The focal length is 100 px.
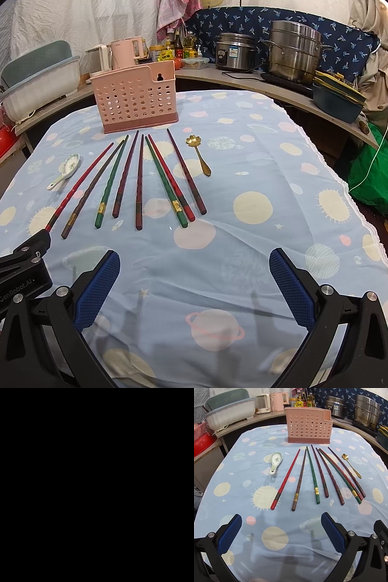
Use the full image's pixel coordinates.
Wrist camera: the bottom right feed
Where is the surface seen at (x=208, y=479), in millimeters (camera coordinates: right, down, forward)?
(-634, -42, 544)

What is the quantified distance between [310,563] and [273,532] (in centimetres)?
9.1

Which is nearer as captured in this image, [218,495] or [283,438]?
[218,495]

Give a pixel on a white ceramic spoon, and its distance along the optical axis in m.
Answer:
(275, 462), 0.286 m

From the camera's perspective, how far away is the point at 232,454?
340 millimetres

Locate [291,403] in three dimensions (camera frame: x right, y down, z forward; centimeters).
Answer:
(3.8, -101.6, 89.1)

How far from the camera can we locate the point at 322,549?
0.452 ft

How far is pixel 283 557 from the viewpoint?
0.131m

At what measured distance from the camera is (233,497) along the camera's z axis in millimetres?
207

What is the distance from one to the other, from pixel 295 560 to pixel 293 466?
23.3 cm

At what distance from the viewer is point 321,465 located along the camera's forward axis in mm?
281

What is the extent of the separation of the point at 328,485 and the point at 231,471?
29.6 cm

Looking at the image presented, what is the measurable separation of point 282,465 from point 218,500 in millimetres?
207

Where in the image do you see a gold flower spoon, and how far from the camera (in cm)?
(357, 473), 25.8 cm

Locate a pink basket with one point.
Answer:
(194, 436)

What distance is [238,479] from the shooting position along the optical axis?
0.247 metres

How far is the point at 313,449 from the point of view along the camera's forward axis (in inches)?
13.30

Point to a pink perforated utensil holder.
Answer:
(308, 425)

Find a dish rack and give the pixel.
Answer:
(230, 414)

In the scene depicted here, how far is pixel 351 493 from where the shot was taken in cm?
21.4

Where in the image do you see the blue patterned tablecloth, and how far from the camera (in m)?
(277, 544), 0.147 m

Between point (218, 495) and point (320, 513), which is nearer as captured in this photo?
point (320, 513)

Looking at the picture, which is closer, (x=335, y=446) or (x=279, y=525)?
(x=279, y=525)
